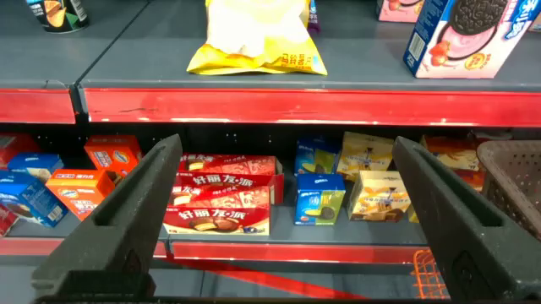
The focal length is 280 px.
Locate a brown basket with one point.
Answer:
(516, 176)

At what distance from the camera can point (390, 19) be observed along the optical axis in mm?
455

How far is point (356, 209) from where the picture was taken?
629 millimetres

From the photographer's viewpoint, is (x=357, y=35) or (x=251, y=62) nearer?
(x=251, y=62)

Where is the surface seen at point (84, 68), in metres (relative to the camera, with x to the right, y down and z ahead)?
(-0.235, -0.105, 0.349)

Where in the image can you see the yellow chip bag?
(257, 38)

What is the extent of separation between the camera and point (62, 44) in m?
0.397

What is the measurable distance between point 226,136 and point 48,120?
1.414 ft

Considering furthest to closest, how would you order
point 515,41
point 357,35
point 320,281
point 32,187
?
1. point 320,281
2. point 32,187
3. point 357,35
4. point 515,41

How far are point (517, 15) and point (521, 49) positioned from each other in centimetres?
14.0

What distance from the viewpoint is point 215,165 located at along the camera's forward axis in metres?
0.629

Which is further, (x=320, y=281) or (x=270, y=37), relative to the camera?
(x=320, y=281)

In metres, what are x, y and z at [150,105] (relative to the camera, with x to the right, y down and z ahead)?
(-0.145, -0.055, 0.336)

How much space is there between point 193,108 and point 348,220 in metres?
0.482

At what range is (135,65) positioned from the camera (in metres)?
0.353

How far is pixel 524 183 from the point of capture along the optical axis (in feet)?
1.174

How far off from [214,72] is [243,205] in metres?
0.327

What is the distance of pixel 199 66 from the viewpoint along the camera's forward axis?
0.330 meters

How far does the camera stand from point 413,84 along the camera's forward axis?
0.323 meters
